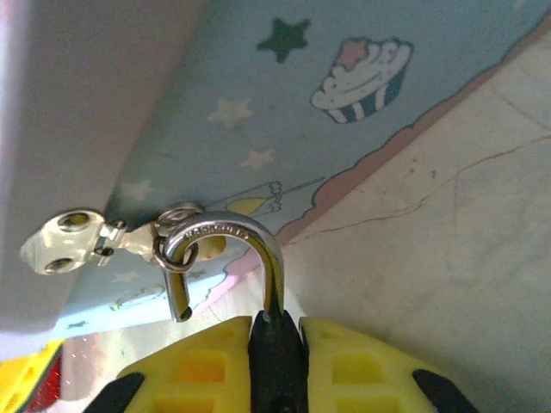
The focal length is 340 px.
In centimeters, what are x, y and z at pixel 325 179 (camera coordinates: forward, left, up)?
(8.8, -1.4, 0.7)

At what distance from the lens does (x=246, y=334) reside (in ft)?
0.264

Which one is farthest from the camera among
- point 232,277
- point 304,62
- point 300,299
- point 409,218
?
point 232,277

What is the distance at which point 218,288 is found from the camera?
0.133 m

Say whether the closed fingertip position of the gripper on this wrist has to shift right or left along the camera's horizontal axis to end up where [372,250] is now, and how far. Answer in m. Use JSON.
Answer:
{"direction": "right", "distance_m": 0.024}

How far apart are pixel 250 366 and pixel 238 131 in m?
0.051

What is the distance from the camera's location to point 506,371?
0.210ft

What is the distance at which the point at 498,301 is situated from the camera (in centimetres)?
6.5

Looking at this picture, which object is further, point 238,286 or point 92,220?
point 238,286

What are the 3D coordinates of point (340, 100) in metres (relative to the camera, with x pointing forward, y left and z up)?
(0.067, -0.014, 0.021)

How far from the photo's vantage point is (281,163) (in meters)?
0.079

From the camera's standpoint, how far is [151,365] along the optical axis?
67 millimetres

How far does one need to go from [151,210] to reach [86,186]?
0.75 inches

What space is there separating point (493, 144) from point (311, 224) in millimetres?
52

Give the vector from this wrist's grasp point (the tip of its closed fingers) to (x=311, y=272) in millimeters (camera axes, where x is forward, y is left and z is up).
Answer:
(10, -11, 15)

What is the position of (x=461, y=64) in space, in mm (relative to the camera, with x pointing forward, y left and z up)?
(65, -37, 28)

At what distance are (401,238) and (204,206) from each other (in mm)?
49

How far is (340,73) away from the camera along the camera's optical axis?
2.42 inches

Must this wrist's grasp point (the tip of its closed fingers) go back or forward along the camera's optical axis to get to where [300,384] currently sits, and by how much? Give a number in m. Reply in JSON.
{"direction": "back", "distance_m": 0.022}

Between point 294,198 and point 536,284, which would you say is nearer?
point 536,284

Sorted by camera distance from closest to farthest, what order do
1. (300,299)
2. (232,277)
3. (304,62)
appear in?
(304,62) < (300,299) < (232,277)

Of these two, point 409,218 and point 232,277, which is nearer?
point 409,218

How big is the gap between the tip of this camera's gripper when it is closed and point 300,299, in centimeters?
1.6

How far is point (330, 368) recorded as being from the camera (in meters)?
0.066

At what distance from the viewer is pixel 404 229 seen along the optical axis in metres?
0.081

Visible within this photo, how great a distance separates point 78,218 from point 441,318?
0.256ft

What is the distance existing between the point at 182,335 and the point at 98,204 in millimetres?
119
